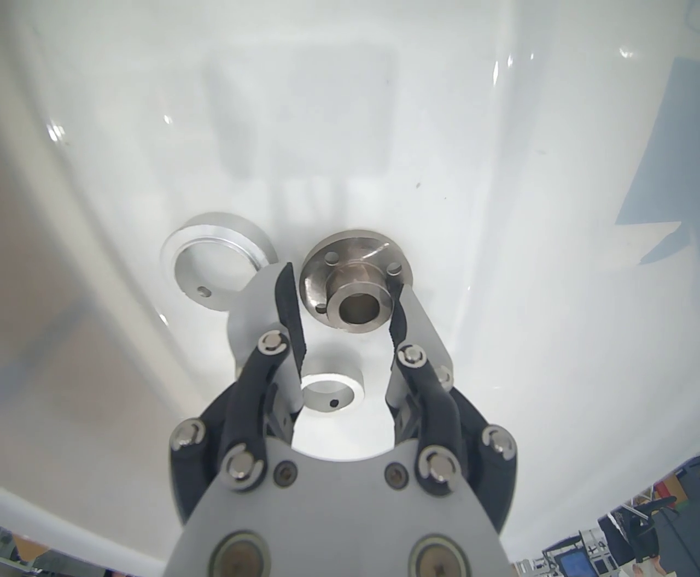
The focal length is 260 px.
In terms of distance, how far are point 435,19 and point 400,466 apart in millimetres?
133

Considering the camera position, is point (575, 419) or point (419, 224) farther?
point (575, 419)

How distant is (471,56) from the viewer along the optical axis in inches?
3.34

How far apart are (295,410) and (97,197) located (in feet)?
0.403

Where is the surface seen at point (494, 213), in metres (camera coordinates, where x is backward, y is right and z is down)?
(-0.118, 0.070, -0.036)

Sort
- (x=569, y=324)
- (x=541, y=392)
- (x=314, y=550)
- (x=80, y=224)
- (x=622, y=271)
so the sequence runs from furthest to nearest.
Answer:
(x=541, y=392)
(x=569, y=324)
(x=622, y=271)
(x=80, y=224)
(x=314, y=550)

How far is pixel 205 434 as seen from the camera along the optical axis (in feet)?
0.238

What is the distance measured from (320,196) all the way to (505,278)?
0.106 meters

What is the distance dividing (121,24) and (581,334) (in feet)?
0.913

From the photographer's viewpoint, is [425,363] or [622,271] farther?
[622,271]

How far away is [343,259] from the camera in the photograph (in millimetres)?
121

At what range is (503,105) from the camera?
93 millimetres

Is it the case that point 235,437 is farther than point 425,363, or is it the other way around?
point 425,363

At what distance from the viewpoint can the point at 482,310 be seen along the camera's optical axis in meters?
0.151

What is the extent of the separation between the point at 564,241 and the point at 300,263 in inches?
5.25

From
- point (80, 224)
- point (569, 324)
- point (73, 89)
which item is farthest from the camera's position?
point (569, 324)

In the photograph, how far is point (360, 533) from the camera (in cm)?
4.9

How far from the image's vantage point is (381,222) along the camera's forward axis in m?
0.118

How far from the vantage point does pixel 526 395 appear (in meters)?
0.206

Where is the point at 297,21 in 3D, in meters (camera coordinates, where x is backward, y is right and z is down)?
(-0.078, -0.014, -0.087)

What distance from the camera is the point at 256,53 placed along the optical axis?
8.3 cm

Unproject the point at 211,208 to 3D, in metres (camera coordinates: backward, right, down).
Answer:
(-0.112, -0.056, -0.036)

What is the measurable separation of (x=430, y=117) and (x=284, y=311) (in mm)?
93
